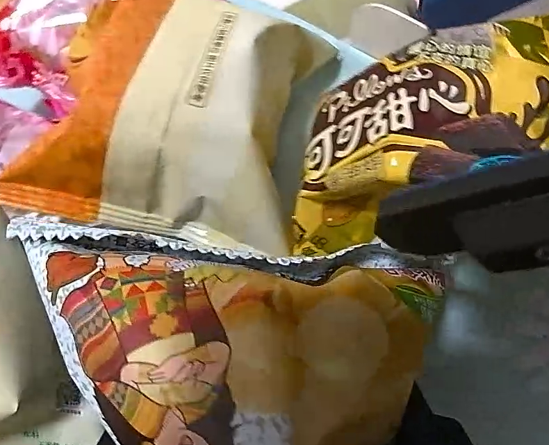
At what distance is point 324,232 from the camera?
113 mm

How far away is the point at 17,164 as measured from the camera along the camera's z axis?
0.376 feet

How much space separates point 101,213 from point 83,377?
0.226 ft

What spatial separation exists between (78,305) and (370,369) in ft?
0.172

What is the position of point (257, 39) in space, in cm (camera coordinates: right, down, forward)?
(-0.6, -6.0, 13.2)

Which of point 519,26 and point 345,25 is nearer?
point 519,26

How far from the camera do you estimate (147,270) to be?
0.071 m

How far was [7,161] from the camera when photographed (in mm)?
136

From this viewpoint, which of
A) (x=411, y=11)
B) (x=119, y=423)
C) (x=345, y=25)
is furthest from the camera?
(x=411, y=11)

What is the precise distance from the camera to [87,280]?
69 mm

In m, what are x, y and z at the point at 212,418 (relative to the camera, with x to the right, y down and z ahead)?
(-0.009, 0.029, 0.059)

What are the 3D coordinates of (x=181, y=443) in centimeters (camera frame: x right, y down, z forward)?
(-1.4, 3.3, 5.7)

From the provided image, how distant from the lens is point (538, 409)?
0.107 metres

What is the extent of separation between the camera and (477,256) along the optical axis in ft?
0.211

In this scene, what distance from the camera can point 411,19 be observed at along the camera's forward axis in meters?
0.135

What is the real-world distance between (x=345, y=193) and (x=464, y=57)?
0.049m

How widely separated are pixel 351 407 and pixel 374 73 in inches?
3.47

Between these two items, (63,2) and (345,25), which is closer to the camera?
(63,2)

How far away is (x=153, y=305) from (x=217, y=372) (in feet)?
0.050

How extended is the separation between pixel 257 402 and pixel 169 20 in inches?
4.69

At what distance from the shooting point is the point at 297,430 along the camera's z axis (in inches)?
2.42

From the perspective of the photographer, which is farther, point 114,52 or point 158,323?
point 114,52

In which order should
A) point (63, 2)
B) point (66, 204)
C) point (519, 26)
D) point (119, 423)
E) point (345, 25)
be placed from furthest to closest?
point (345, 25) > point (63, 2) > point (66, 204) > point (519, 26) > point (119, 423)
